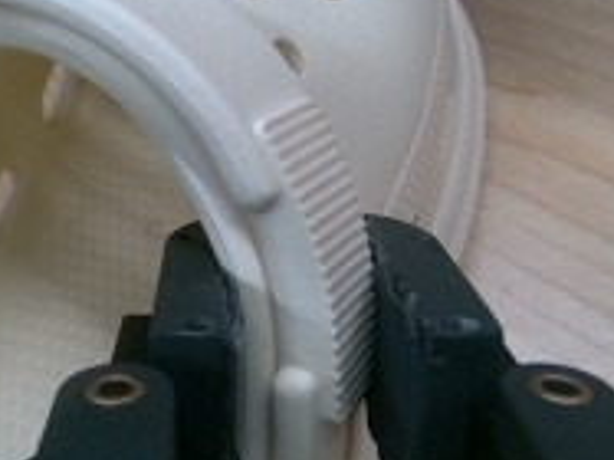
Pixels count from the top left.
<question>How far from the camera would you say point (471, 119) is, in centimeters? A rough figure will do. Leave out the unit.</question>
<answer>17</answer>
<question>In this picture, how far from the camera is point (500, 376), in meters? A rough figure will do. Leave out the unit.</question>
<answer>0.08</answer>
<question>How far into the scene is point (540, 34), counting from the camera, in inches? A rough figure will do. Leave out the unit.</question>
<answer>8</answer>
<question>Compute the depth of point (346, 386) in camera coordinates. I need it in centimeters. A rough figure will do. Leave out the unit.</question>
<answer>8</answer>
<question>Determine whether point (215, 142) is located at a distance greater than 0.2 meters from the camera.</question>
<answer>Nope</answer>
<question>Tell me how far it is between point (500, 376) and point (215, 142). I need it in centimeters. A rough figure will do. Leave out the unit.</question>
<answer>4</answer>
